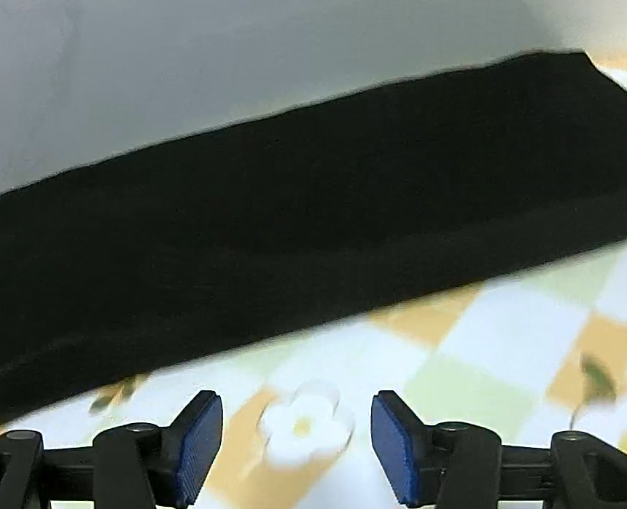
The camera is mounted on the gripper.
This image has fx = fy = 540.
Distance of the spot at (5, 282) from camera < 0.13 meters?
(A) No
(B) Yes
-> A
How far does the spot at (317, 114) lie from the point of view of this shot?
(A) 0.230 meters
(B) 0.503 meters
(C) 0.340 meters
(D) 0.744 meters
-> C
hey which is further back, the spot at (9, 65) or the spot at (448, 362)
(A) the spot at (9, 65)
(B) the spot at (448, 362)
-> A
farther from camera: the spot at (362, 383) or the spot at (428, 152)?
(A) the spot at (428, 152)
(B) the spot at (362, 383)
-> A
